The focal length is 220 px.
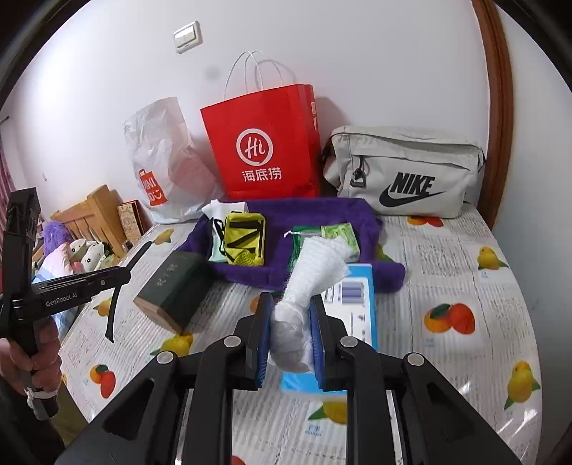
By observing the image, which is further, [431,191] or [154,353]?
[431,191]

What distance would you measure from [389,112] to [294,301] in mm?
510

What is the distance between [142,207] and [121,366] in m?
0.765

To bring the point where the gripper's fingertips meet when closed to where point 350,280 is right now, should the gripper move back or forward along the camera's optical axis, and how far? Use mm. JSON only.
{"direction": "forward", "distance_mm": 113}

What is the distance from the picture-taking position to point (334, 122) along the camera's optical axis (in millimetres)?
466

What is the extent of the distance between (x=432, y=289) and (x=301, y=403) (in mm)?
237

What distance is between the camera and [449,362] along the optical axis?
0.597ft

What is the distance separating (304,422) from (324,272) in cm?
17.5

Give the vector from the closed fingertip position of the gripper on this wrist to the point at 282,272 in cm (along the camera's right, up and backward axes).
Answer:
(-1.2, -0.4, -17.5)

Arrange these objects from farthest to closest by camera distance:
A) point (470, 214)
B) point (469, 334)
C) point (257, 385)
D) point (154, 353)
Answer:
point (470, 214) > point (154, 353) > point (469, 334) > point (257, 385)

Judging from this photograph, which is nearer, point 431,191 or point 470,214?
point 431,191

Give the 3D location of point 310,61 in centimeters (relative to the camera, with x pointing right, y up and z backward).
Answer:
(4.6, 42.2, -38.0)

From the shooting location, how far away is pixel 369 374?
0.057 m

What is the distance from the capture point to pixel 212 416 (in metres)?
0.041

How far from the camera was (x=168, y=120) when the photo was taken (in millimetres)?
375

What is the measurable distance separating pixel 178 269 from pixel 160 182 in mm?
262

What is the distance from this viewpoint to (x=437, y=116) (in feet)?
1.253

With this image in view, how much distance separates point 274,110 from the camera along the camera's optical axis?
1.205ft

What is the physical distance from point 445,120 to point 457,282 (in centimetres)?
39.9

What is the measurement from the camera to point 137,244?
51.3cm

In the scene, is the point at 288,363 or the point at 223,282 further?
the point at 223,282

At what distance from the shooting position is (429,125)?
40.3cm

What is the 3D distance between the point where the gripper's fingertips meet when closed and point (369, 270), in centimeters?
15.2

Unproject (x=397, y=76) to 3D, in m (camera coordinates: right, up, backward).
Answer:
(0.245, 0.385, -0.353)

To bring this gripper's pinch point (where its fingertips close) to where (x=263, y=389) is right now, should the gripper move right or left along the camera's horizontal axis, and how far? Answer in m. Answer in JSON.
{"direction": "left", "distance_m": 0.033}

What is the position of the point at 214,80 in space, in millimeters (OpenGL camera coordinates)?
(-204, 434, -441)

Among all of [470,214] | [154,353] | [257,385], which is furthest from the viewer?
[470,214]
